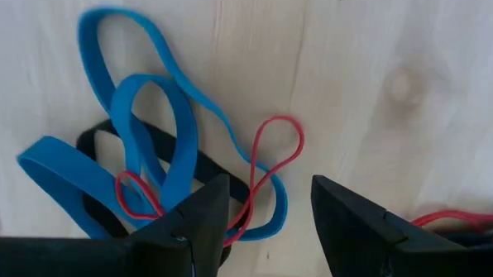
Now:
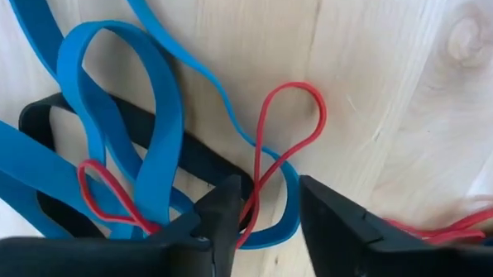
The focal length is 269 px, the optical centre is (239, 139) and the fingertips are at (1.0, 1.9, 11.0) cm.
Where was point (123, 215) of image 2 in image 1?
[148, 214]
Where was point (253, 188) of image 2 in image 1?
[249, 194]
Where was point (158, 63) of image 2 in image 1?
[180, 100]
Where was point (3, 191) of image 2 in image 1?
[56, 193]
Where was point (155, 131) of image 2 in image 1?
[175, 150]
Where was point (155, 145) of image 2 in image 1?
[176, 160]
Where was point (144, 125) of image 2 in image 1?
[168, 146]
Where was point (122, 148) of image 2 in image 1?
[151, 162]
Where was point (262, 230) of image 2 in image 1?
[256, 228]
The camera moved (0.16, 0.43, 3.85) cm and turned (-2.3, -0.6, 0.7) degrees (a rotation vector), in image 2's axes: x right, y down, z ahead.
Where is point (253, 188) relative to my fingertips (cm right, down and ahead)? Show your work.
Match in image 1: (249, 194)
Lens distortion: small
Without the rotation = (249, 194) rotated by (2.3, 0.6, -0.7) degrees = (252, 183)
Shift in y = 183 - 188 = -5 px, too small to triangulate
Depth ≈ 12.8 cm
Right of the camera = (x - centre x) · depth / focal length = (253 - 239) · 12.8 / 269 = 0.7 cm
Down from the camera = (y - centre y) · depth / focal length = (188 - 139) · 12.8 / 269 = 2.3 cm
From the fingertips = (right, down, depth) - fingertips = (0.7, 2.3, 12.8) - (1.0, 1.9, 11.0) = (-0.3, 0.4, 1.8) cm
Would closing now pinch that exact spot? no
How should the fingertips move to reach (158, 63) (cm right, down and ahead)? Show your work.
Match in image 1: (180, 100)
Lens distortion: small
Without the rotation = (180, 100) rotated by (2.3, 0.6, -0.7) degrees = (182, 90)
Shift in y = 90 - 63 = 27 px
Pixels from centre = 90 - 139 = -49 px
Depth = (focal length · move down - pixels from centre · move ahead) / shift = (269 · 0.43 - (-49) · 3.85) / 27 = (115.67 - (-188.65)) / 27 = 304.32 / 27 = 11.3 cm
Right of the camera = (x - centre x) · depth / focal length = (158 - 239) · 11.3 / 269 = -3.4 cm
Down from the camera = (y - centre y) · depth / focal length = (63 - 139) · 11.3 / 269 = -3.2 cm
From the fingertips = (right, down, depth) - fingertips = (-3.4, -3.2, 11.3) - (1.0, 1.9, 11.0) = (-4.4, -5.1, 0.3) cm
Would closing now pinch that exact spot? no
